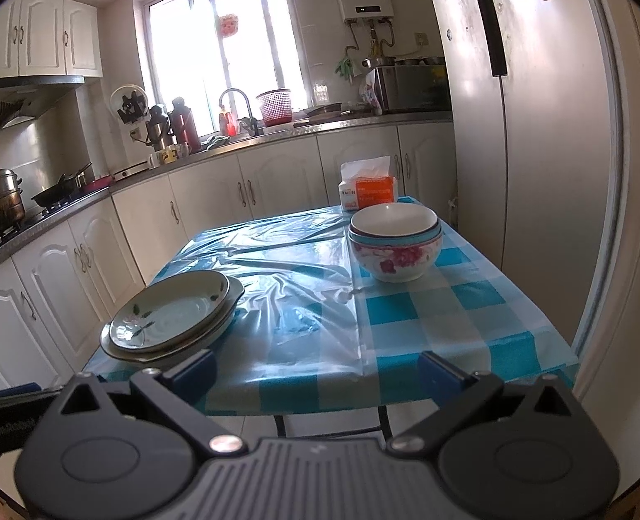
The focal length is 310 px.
- Farther one, the spot at (x=187, y=349) or the tall fridge at (x=527, y=157)? Reply in plain English.
- Comparing the spot at (x=187, y=349) with the tall fridge at (x=527, y=157), the object at greater depth is the tall fridge at (x=527, y=157).
- I need to know which is nearer the camera, the spot at (x=376, y=334) or the spot at (x=80, y=151). Reply in plain English.
- Measured from the camera, the closer of the spot at (x=376, y=334) and the spot at (x=80, y=151) is the spot at (x=376, y=334).
- Say which is nearer to the lens: the spot at (x=104, y=375) or the spot at (x=455, y=353). Reply in plain English.
- Of the spot at (x=104, y=375) and the spot at (x=455, y=353), the lower depth value goes to the spot at (x=455, y=353).
- Which one is more distant from the lens: the spot at (x=433, y=276) or the spot at (x=173, y=339)? Reply in plain English.
- Of the spot at (x=433, y=276) and the spot at (x=173, y=339), the one farther from the camera is the spot at (x=433, y=276).
- How far from the tall fridge at (x=527, y=157) is the spot at (x=80, y=151)? Give it in cm. Reply in plain English.
- The Euclidean distance from the spot at (x=80, y=151) to the tall fridge at (x=527, y=157) measures 214.1 centimetres.
- Q: distance between the spot at (x=104, y=375) and the spot at (x=187, y=349)? Give it in cm. Reply in plain English.
- The distance separating the spot at (x=104, y=375) and the spot at (x=187, y=349) is roughly 12.9 centimetres.
